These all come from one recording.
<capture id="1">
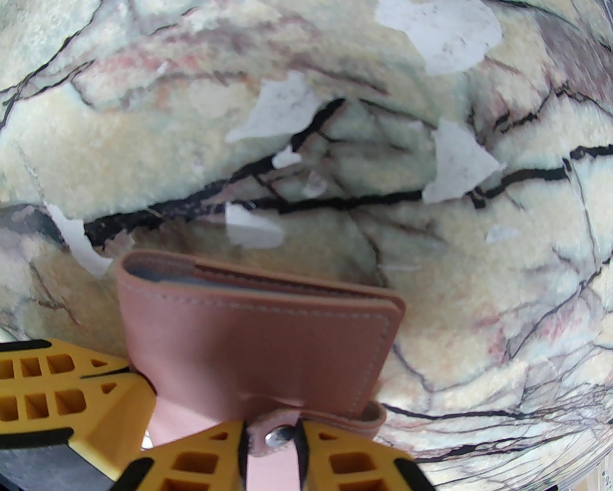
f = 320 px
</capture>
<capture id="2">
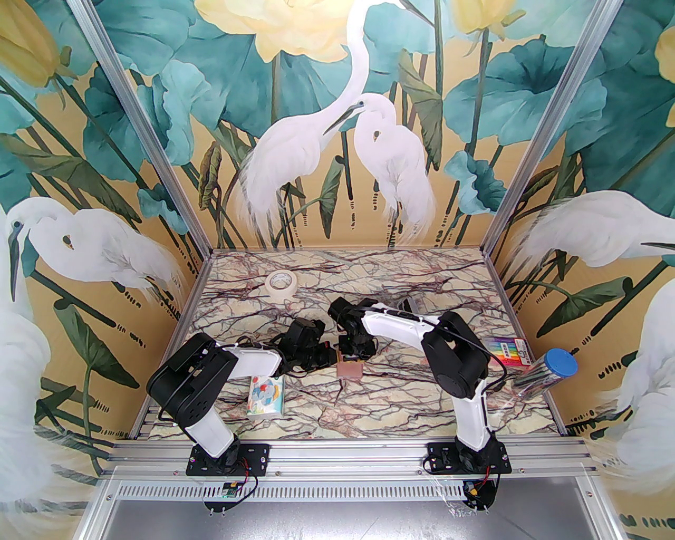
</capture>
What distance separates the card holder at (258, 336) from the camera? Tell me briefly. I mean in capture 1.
Roughly 76 millimeters from the viewpoint.
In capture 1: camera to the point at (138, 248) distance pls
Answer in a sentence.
I'd say 86 millimeters.
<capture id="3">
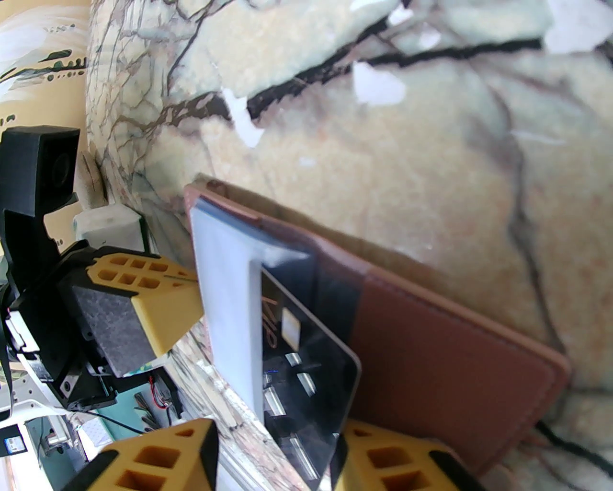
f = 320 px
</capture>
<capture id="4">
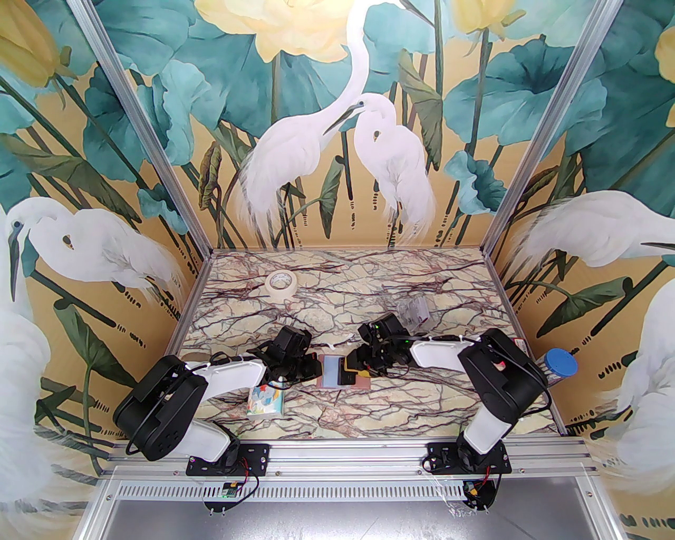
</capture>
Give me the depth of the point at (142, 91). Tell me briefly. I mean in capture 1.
Roughly 69 millimeters from the viewpoint.
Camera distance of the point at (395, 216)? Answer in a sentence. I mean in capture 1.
It's 75 millimeters away.
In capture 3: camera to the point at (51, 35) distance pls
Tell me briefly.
Close to 376 millimeters.
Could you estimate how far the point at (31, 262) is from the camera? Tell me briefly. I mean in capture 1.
Roughly 94 millimeters.
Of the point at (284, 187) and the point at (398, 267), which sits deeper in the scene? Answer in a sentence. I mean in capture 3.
I'd go with the point at (284, 187).
